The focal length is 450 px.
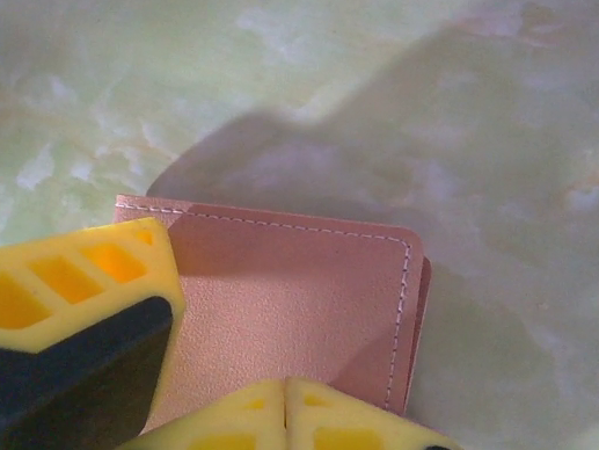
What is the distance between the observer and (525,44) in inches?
4.15

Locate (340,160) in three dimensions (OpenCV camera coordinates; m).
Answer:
(0.010, -0.016, 0.112)

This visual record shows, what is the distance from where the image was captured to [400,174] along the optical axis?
0.11 m

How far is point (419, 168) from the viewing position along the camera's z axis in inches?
4.31

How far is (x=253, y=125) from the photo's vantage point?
115 millimetres

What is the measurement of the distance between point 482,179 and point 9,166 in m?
0.13

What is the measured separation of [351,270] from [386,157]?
0.03m

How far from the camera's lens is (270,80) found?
11.4 cm

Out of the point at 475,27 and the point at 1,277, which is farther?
the point at 475,27

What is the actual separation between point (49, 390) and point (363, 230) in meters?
0.08

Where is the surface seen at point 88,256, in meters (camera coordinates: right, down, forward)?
(-0.037, 0.006, 0.078)

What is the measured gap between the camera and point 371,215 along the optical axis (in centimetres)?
11.2

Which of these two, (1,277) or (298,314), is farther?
(298,314)

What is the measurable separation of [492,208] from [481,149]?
0.01 meters

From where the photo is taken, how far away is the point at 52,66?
0.12 meters

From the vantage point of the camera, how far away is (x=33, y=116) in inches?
4.85

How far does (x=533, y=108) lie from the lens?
106mm

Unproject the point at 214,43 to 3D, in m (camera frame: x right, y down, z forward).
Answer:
(-0.022, -0.047, 0.115)

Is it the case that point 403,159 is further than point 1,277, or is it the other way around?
point 403,159

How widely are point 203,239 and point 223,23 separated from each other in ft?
0.18

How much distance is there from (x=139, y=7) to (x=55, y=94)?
3.4cm
